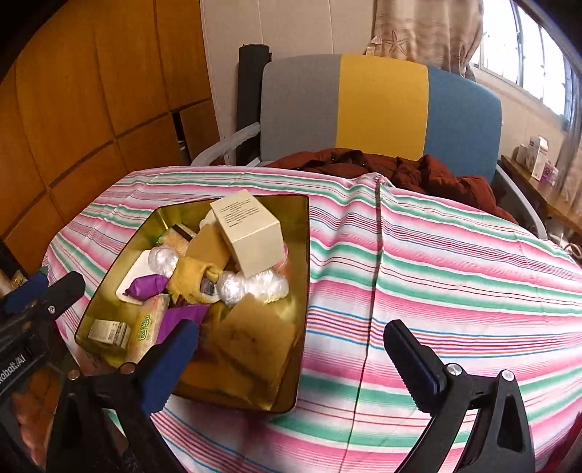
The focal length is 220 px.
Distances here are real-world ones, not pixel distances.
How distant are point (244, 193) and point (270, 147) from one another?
2.841 feet

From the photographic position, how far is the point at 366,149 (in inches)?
32.59

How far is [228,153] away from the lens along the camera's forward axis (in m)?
1.359

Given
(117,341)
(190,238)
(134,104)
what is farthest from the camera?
(134,104)

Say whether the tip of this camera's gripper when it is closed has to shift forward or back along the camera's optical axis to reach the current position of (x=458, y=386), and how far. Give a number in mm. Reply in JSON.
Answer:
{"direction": "back", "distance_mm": 79}

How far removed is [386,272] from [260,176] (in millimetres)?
353

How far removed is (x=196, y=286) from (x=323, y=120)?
89.9cm

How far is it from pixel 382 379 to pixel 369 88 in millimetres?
969

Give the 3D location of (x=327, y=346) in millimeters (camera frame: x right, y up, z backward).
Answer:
(37, -92, -211)

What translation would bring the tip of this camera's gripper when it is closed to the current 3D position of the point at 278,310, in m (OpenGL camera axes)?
(-0.013, -0.025, -0.114)

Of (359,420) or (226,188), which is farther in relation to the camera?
(226,188)

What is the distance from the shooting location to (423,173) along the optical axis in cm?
61.4

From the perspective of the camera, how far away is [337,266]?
28.2 cm

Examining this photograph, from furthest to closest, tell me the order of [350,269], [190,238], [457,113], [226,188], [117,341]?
[457,113]
[226,188]
[190,238]
[350,269]
[117,341]

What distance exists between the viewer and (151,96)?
75.2 centimetres

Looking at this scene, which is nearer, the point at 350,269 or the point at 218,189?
the point at 350,269

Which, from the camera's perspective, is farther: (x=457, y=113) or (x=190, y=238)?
(x=457, y=113)

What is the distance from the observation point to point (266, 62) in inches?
31.99

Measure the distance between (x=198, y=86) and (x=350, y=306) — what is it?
1.491 m

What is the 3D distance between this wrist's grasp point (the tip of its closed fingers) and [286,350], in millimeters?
64

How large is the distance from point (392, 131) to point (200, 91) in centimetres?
115.3

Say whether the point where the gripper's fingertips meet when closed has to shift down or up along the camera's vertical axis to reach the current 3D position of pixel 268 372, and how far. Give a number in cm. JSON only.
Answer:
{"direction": "down", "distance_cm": 6.0}

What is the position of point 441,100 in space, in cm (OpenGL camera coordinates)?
(60.5, 61.9, -57.9)

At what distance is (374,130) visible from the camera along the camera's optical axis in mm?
767

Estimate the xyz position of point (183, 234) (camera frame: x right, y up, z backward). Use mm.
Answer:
(-170, 33, -330)

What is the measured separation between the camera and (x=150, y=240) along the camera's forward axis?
335mm

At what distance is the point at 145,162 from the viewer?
0.889 m
